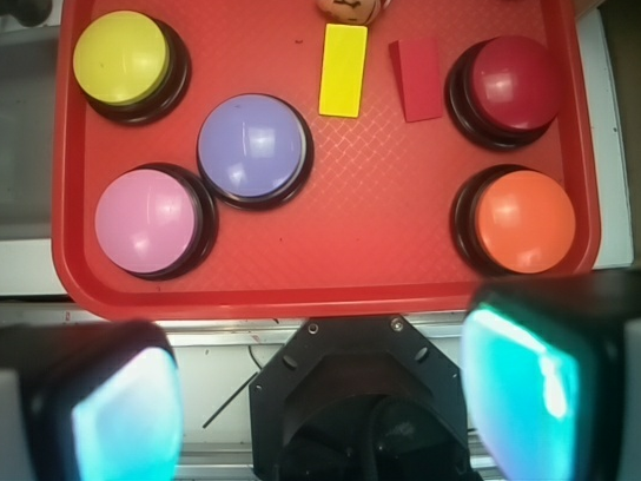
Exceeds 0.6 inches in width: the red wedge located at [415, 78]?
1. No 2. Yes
2.

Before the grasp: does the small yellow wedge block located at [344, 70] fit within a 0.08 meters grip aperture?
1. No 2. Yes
2.

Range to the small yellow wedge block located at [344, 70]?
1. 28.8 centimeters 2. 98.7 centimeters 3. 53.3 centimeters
1.

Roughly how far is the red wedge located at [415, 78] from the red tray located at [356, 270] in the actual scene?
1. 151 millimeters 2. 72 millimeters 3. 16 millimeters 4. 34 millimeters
1.

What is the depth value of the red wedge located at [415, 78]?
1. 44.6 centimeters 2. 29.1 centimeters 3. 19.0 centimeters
2.

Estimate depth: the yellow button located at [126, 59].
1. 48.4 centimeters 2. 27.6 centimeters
2.

